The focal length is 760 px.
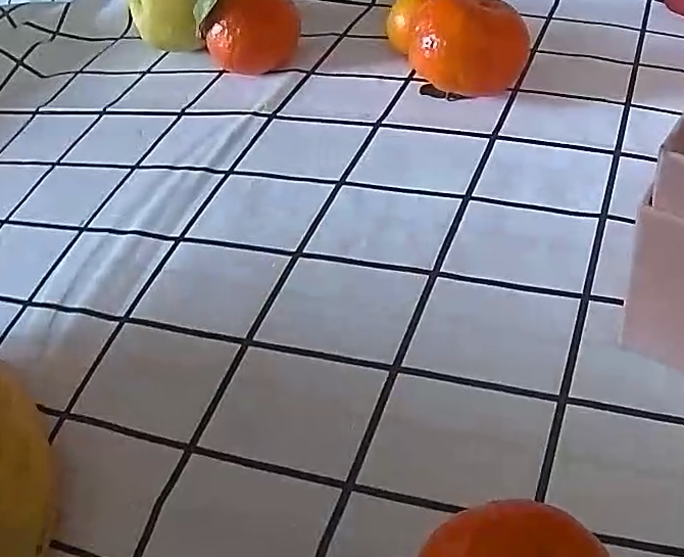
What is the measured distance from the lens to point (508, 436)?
0.623ft

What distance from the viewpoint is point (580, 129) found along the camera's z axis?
0.286 metres

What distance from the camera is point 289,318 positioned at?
234mm

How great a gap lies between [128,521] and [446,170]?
0.538 feet

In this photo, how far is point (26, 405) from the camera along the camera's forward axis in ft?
0.620

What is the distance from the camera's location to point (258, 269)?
25.3 cm

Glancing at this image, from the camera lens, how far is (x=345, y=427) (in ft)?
0.660

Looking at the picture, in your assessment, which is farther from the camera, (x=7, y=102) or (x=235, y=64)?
(x=7, y=102)

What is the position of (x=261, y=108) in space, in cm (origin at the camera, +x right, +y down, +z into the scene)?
(-3.7, -7.4, 32.9)

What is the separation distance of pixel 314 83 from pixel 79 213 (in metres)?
0.117

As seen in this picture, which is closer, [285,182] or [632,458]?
[632,458]

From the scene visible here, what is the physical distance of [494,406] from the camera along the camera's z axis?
0.198 metres

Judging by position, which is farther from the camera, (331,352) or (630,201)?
(630,201)

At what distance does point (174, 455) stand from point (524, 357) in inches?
4.01

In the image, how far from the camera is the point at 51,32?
429 millimetres

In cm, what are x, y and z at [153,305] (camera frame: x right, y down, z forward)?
(-6.3, 0.7, 25.0)

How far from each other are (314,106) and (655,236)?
7.26 inches

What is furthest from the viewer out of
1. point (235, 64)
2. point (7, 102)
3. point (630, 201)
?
point (7, 102)

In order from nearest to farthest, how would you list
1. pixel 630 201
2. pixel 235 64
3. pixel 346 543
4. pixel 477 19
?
pixel 346 543, pixel 630 201, pixel 477 19, pixel 235 64

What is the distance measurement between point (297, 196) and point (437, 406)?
109mm

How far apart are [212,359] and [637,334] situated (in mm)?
124

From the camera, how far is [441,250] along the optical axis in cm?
24.5

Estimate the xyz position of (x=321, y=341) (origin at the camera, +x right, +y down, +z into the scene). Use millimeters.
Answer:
(-6, 18, 225)
